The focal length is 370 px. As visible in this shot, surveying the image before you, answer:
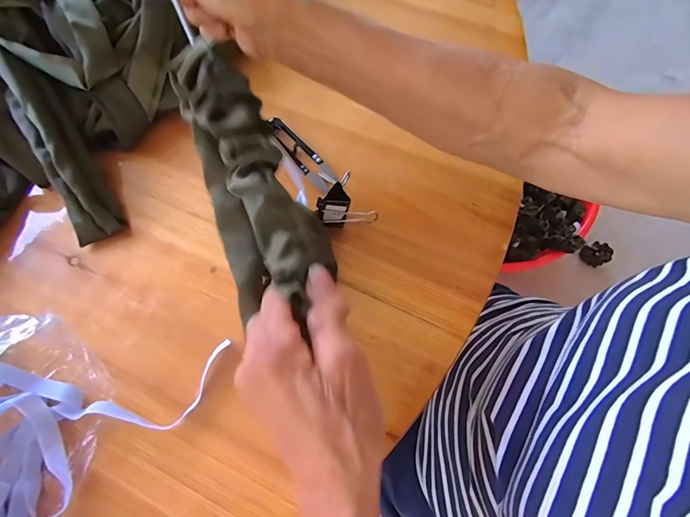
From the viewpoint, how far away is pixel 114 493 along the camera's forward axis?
26.2 cm

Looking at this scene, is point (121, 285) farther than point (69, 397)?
Yes

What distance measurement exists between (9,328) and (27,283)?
0.12 meters

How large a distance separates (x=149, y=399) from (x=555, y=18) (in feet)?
5.99

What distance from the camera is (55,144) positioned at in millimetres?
310

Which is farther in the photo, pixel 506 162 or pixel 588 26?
pixel 588 26

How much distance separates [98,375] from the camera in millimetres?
290

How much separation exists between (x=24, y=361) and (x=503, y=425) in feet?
1.26

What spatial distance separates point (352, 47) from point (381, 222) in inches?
5.47

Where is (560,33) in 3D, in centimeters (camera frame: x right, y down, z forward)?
(84.1, -87.7, 143.7)

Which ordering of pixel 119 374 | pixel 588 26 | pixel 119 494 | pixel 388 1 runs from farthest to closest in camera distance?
pixel 588 26 > pixel 388 1 > pixel 119 374 > pixel 119 494

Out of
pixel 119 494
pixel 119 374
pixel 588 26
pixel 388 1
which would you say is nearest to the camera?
pixel 119 494

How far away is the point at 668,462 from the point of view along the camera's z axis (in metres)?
0.18

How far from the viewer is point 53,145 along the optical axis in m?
0.31

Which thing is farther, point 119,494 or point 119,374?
point 119,374

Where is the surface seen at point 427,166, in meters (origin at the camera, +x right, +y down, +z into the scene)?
(0.077, -0.086, 0.346)

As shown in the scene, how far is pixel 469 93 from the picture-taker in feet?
0.80

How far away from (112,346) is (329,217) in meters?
0.20

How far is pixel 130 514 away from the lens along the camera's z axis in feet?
0.85

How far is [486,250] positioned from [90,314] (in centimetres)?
33.6

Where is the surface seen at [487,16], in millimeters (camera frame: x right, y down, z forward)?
(158, -269, 409)

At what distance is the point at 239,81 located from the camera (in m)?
0.23

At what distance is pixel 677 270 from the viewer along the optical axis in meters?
0.23
